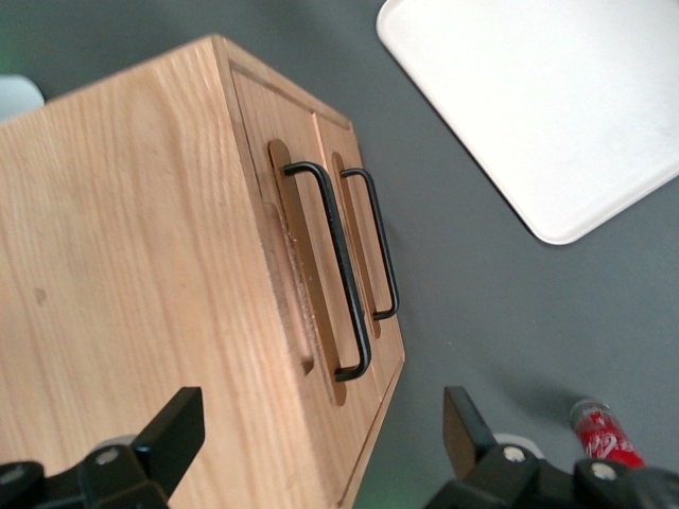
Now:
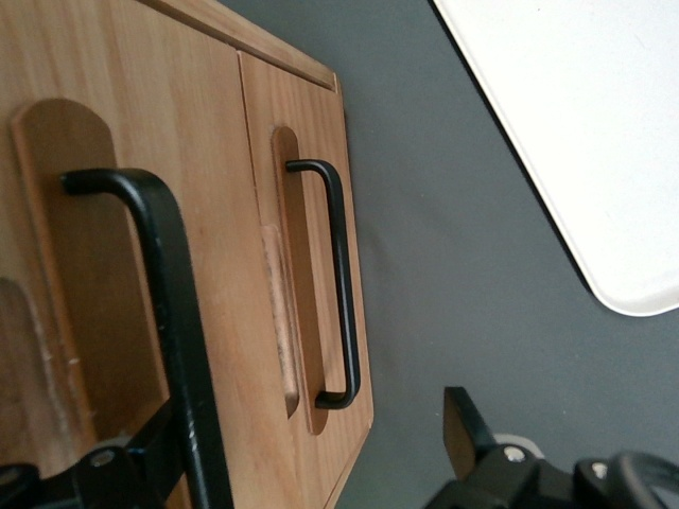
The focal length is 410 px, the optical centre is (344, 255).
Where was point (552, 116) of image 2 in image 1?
[488, 129]
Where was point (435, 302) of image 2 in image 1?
[436, 261]
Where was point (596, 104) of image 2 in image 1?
[513, 119]
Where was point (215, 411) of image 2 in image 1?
[354, 261]
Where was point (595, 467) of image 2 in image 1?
on the gripper
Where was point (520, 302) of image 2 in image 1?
[491, 250]
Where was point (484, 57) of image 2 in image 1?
[441, 100]
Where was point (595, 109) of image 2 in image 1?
[513, 122]
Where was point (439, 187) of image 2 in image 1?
[426, 184]
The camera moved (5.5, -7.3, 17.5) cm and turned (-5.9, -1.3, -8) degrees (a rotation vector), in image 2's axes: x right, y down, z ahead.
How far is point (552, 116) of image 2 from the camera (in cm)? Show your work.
Same point in image 1: (488, 129)
Lens distortion: small
Without the rotation = (488, 129) rotated by (5.9, 1.3, 8) degrees = (524, 103)
Disparity in x = 524 - 552 = -28 px
Pixels from centre = 524 - 344 = 180 px
Depth = (focal length · move right - pixels from centre · move ahead) / disparity = (410 · 5.5 - 180 · 17.5) / (-28) = (2255 - 3150) / (-28) = -895 / (-28) = 32.0 cm
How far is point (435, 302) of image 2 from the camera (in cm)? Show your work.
Same point in image 1: (436, 261)
Lens distortion: small
Without the rotation = (436, 261) rotated by (5.9, 1.3, 8) degrees = (447, 232)
Disparity in y = 232 - 302 = -70 px
Pixels from centre = 232 - 255 = -23 px
Depth = (focal length · move down - pixels from centre · move ahead) / disparity = (410 · (-7.3) - (-23) · 17.5) / (-70) = (-2993 - (-402.5)) / (-70) = -2590.5 / (-70) = 37.0 cm
